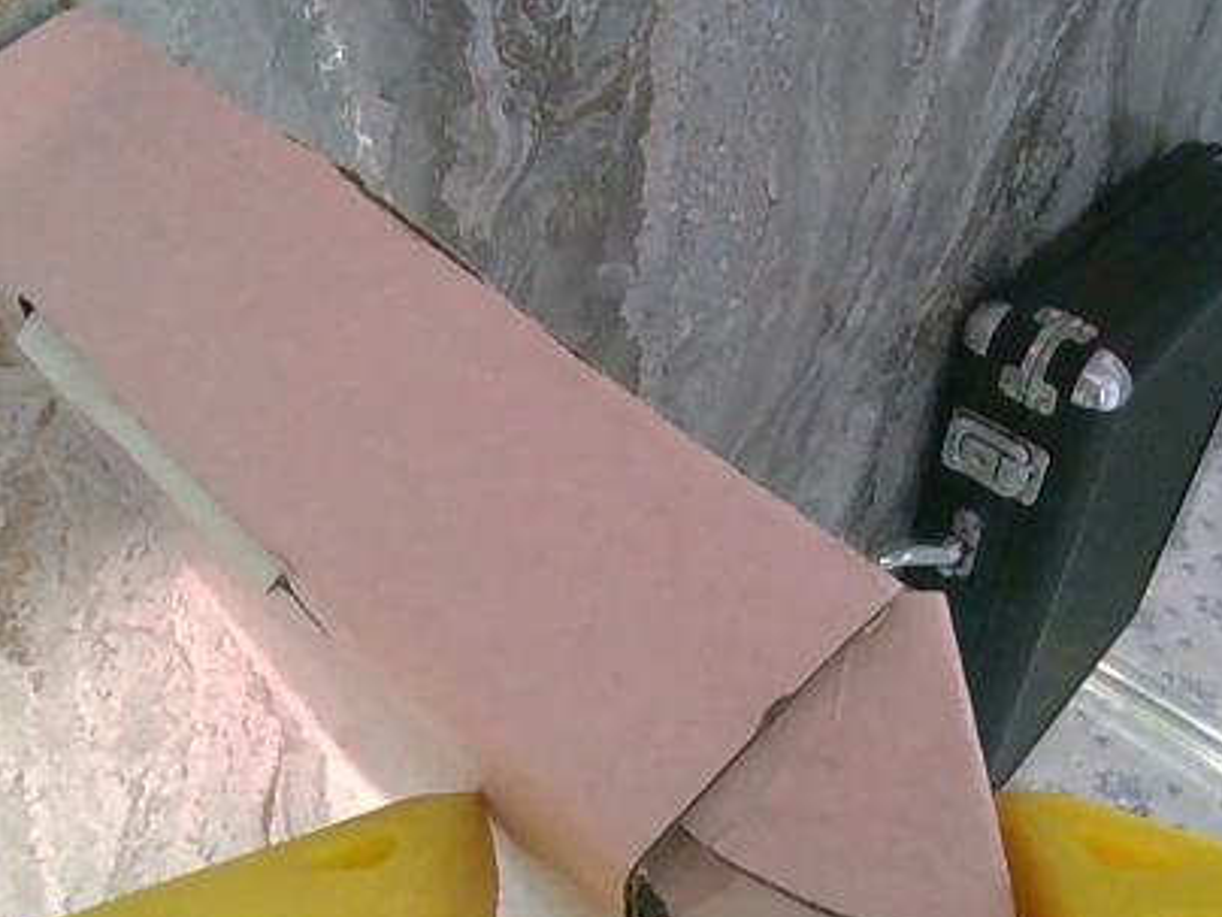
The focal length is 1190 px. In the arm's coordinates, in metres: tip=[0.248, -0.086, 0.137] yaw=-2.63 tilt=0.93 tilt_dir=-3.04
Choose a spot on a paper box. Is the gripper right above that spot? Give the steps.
Paper box: at (512, 588)
Going straight down, the gripper lands at: (730, 854)
Offset right in the picture ≈ 0.000 m
Offset up in the picture ≈ 0.018 m
Picture right, in the arm's axes = (cos(yaw), sin(yaw)) = (cos(-2.63), sin(-2.63)) = (-0.872, -0.490)
Picture up, in the arm's axes = (-sin(yaw), cos(yaw)) = (0.490, -0.872)
Move = offset right · picture right + offset up · picture up = 0.000 · (-0.872, -0.490) + 0.018 · (0.490, -0.872) = (0.009, -0.016) m
Target = tip + move = (0.248, -0.086) + (0.009, -0.016) = (0.257, -0.102) m
Length of the move = √(0.009² + (-0.016)²) = 0.018 m
Lined up (within 0.02 m)? 0.018 < 0.02, so yes
